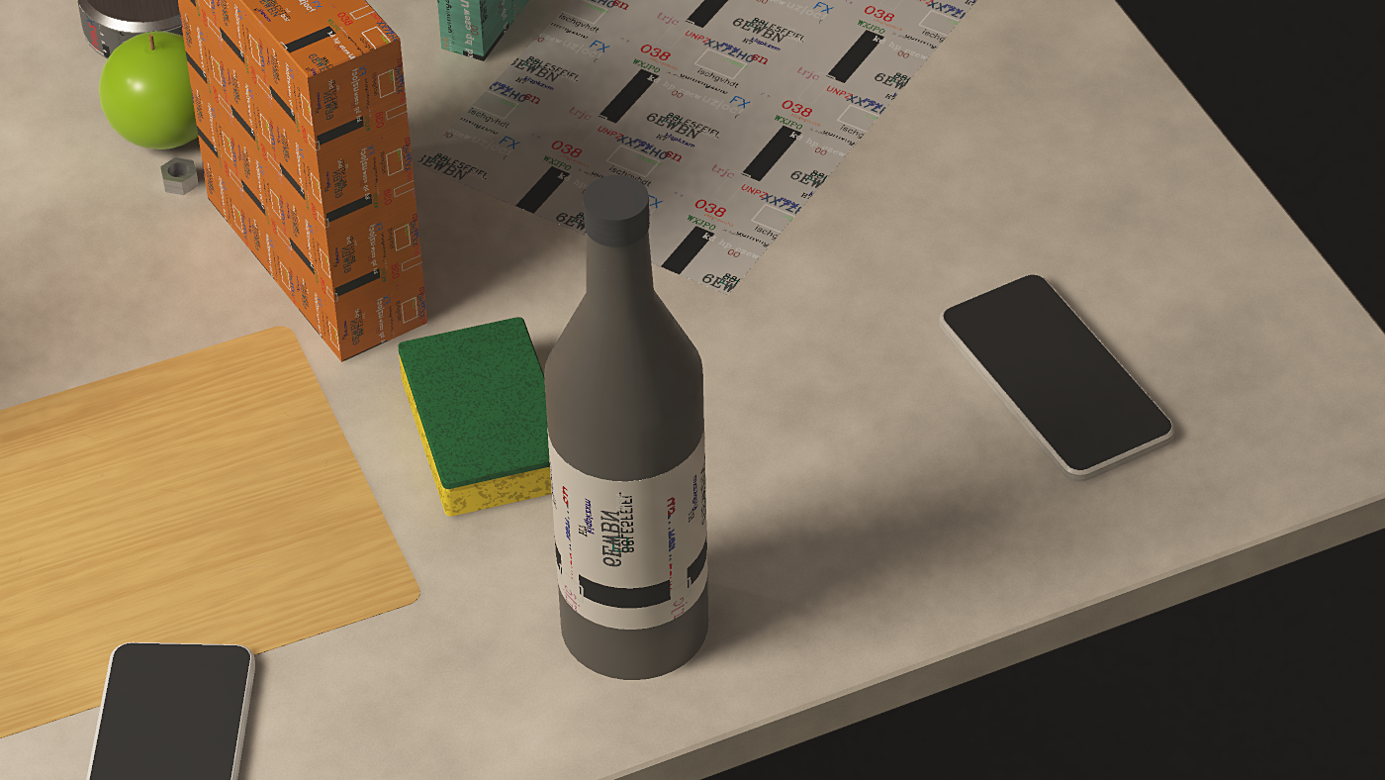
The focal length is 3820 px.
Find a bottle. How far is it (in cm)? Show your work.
Position in the image: (627, 456)
Endpoints: (548, 429), (704, 425)
Size in the image = √((704 − 548)² + (429 − 425)²) = 156 px
True size ≈ 7.4 cm
Depth = focal length × true size ÷ size in the image = 3820 × 7.4 ÷ 156 = 181.2 cm
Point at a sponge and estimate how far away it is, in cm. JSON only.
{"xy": [480, 414], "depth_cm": 202.5}
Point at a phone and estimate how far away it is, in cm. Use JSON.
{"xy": [1057, 377], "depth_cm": 206.4}
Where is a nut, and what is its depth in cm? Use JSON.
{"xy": [177, 170], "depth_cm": 219.4}
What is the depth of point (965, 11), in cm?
228.4
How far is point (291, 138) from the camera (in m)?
2.004
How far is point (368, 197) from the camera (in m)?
2.021
